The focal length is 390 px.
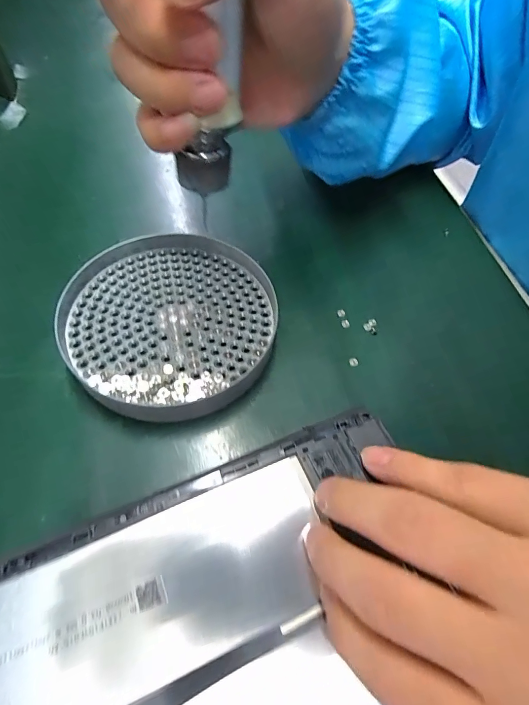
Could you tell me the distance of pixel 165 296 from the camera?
8.70 inches

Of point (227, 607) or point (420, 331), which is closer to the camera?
point (227, 607)

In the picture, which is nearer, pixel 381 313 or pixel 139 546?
pixel 139 546

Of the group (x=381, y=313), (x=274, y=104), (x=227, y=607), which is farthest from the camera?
(x=381, y=313)

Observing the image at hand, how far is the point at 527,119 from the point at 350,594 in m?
0.264

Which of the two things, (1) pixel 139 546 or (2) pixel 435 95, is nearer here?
(1) pixel 139 546

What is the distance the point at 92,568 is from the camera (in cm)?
14.5

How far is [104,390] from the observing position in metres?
0.185

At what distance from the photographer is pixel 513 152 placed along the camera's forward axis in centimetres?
23.8

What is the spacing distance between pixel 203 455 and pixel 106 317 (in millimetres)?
93

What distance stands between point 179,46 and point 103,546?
183 mm

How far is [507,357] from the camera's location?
0.775 feet

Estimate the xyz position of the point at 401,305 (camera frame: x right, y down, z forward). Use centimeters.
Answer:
(8.8, -3.0, 24.6)

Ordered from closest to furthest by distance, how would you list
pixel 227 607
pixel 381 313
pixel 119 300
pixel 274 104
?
pixel 227 607, pixel 274 104, pixel 119 300, pixel 381 313

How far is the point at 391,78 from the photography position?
193mm

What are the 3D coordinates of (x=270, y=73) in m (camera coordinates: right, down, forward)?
(0.003, -0.118, 0.162)

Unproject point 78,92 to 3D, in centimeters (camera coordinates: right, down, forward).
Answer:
(-17.4, -24.3, 35.7)

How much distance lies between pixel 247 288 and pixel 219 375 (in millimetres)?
61

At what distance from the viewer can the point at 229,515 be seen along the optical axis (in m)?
0.158

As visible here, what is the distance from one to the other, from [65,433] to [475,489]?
0.593ft

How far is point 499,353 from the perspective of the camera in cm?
23.7

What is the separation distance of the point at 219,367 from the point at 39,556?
0.107 meters

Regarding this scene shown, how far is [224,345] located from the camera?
8.18 inches
